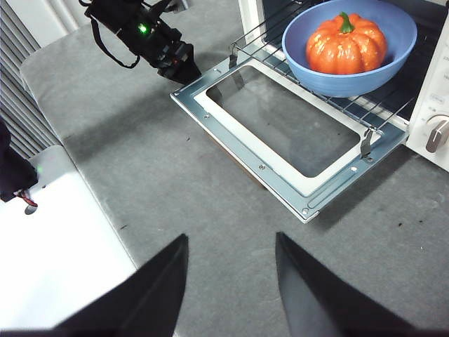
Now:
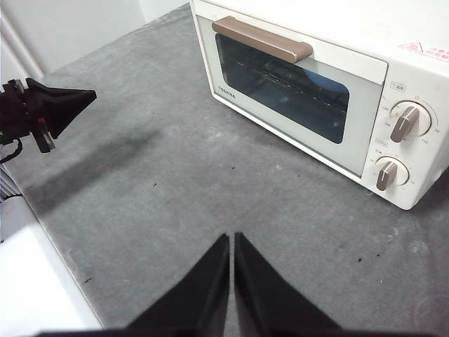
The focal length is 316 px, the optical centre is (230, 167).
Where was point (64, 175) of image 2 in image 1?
[101, 126]
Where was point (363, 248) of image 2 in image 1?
[404, 213]
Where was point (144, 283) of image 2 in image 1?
[176, 233]
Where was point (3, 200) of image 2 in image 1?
[42, 150]
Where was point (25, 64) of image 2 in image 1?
[61, 17]
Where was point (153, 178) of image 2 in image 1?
[187, 133]
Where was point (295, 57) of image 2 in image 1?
out of view
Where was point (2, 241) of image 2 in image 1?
[44, 187]
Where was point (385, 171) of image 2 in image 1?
[438, 131]
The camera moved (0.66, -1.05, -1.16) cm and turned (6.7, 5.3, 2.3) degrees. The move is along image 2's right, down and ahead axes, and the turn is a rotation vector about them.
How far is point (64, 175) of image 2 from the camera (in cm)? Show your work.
In image 1: (101, 126)
Lens distortion: small
Without the rotation = (101, 126) rotated by (-6.7, -5.3, -2.3) degrees = (66, 168)
Shift in y = 168 - 175 = -7 px, too small to triangulate
Estimated depth ≈ 52.5 cm
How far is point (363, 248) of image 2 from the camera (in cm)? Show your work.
In image 1: (404, 213)
Lens distortion: small
Without the rotation = (404, 213) rotated by (-6.7, -5.3, -2.3) degrees = (373, 242)
Shift in x = 373 - 363 = 10 px
Pixels from centre = 373 - 230 = 143 px
Depth = (focal length × move right - pixels from centre × move ahead) / shift = (316 × 0.66 - 143 × (-1.16)) / 10 = (208.56 - (-165.88)) / 10 = 374.44 / 10 = 37.4 cm
